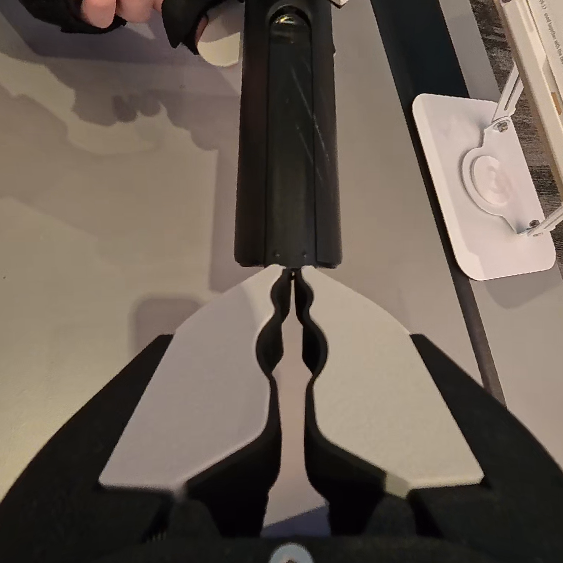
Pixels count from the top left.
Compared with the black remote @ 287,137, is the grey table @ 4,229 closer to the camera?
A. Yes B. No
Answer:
B
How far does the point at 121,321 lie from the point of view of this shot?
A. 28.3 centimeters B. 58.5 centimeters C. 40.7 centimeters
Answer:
A
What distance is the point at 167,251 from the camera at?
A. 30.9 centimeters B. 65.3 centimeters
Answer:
A
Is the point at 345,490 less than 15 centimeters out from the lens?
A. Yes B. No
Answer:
A
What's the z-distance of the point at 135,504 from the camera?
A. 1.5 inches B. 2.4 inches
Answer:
B
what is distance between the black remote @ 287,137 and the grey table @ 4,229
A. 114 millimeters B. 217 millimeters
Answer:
B
